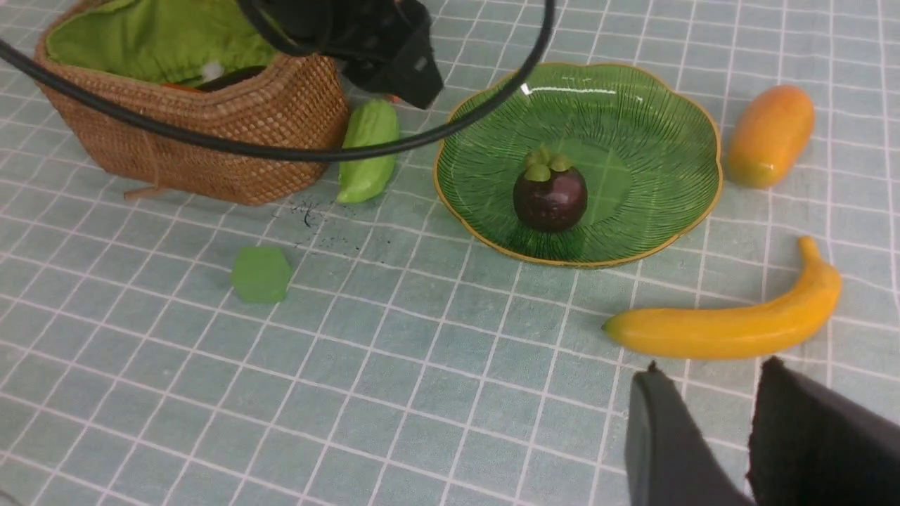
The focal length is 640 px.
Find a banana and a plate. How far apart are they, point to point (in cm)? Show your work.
Banana: pixel (742, 332), depth ≈ 45.5 cm
Plate: pixel (635, 134), depth ≈ 61.5 cm
Offset in the image plane ≈ 17.7 cm
Depth offset = 61.5 - 45.5 = 16.0 cm
Total distance = √(offset in the image plane² + depth offset²) = √(17.7² + 16.0²) = 23.9 cm
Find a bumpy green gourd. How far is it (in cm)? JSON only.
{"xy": [373, 128], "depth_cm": 60.3}
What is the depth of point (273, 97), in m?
0.53
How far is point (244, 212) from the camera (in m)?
0.62
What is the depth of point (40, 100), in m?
0.76
